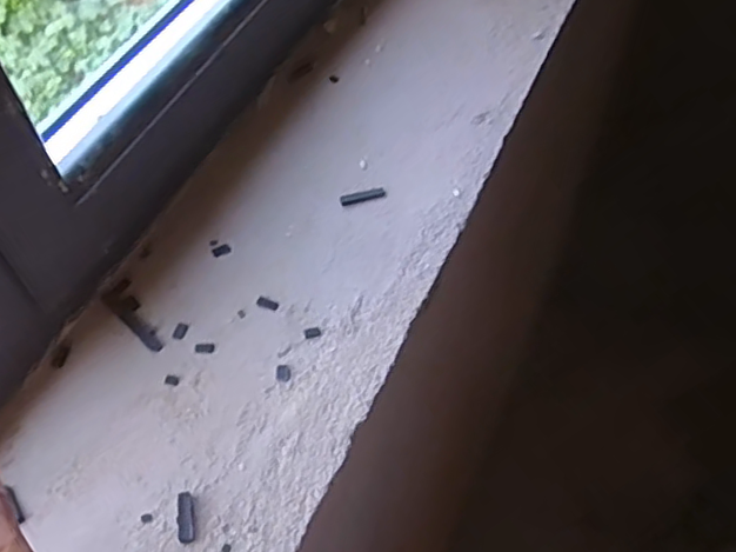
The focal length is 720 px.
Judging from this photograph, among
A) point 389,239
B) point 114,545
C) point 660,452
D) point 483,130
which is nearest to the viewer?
point 114,545

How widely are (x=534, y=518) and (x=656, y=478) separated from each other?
0.403 meters

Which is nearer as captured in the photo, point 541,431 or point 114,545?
point 114,545

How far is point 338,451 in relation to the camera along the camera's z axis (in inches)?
18.68

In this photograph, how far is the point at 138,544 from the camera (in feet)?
1.450

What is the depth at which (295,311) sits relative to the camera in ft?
1.791

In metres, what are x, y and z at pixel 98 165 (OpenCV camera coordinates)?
(-0.189, -0.077, 0.502)

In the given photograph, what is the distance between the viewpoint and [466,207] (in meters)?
0.601

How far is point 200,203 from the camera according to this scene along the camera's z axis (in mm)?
614

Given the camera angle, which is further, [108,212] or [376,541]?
[376,541]

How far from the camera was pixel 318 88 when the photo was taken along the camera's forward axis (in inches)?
27.67

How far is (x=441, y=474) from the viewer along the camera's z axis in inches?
91.98

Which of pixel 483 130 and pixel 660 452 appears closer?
pixel 483 130

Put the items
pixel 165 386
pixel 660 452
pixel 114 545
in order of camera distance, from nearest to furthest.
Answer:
pixel 114 545 < pixel 165 386 < pixel 660 452

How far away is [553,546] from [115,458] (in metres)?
2.098

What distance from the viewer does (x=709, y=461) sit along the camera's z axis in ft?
7.356

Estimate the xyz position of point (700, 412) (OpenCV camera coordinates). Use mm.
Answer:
(1037, 426, 2222)

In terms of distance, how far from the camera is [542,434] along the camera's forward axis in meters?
2.321

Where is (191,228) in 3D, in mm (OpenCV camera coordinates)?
(-147, -39, 596)

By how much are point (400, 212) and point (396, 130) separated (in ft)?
0.367

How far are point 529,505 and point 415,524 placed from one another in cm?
37.5

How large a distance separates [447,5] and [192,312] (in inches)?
18.02

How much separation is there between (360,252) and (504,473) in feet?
6.332
